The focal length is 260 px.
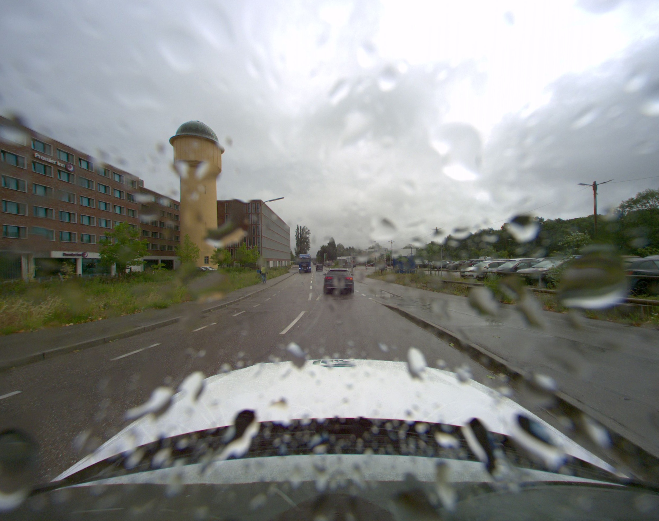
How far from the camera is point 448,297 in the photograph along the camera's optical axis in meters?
10.8

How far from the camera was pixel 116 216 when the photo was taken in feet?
158

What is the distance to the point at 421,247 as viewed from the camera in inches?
882

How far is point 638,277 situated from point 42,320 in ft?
55.5

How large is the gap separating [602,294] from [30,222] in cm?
5471

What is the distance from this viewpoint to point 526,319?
6030mm

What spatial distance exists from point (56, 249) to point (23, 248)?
413 centimetres

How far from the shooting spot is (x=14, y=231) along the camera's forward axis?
3272 centimetres

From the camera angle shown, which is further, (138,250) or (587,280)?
(138,250)

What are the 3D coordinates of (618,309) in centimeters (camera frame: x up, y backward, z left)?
(-113, -599, -678)

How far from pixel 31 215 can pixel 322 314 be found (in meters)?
48.2

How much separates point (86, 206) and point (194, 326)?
51643mm

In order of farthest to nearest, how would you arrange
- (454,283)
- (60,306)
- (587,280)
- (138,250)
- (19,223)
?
(19,223) → (138,250) → (454,283) → (587,280) → (60,306)

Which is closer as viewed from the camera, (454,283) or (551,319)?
(551,319)

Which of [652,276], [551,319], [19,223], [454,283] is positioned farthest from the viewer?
[19,223]

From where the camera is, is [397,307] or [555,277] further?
[555,277]

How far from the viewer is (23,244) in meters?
33.3

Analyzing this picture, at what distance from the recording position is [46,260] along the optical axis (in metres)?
36.1

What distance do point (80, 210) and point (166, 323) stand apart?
4985 centimetres

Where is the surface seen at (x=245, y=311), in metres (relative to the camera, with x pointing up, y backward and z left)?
(-1.76, -8.98, 2.94)

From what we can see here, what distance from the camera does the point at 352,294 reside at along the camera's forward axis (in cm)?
1378

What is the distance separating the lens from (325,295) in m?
13.1

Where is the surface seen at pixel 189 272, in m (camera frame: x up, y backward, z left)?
(-1.37, -30.04, 16.44)
